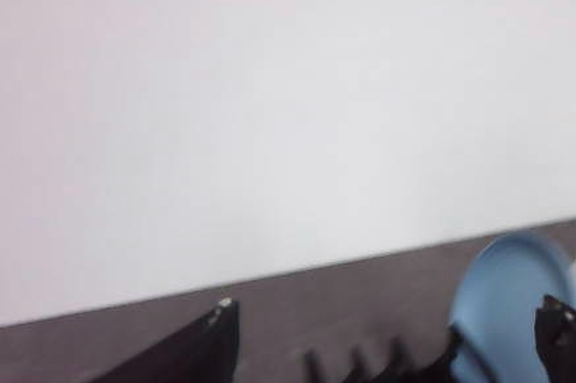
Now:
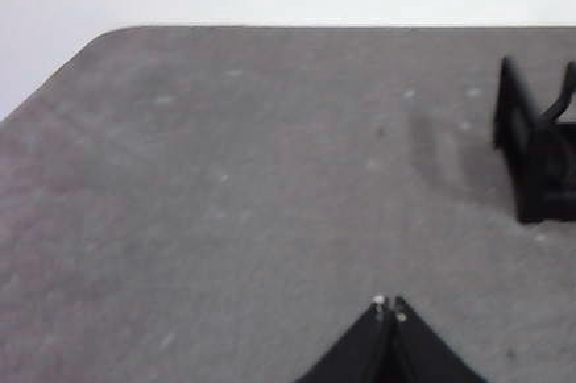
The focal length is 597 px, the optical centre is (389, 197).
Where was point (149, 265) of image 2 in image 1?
out of view
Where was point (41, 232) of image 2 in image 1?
out of view
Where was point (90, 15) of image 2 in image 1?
out of view
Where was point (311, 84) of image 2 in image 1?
hidden
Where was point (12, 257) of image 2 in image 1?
out of view
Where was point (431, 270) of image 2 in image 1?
out of view
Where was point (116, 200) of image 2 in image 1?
out of view
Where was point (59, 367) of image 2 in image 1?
out of view
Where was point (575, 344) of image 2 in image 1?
out of view
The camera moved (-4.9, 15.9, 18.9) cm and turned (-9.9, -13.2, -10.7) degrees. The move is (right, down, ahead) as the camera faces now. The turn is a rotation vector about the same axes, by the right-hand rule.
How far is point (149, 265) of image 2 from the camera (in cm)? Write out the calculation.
Match in image 1: out of view, so can't triangulate
Estimated depth ≈ 38.2 cm
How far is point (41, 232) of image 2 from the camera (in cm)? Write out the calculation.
Match in image 1: out of view, so can't triangulate
Estimated depth ≈ 41.0 cm
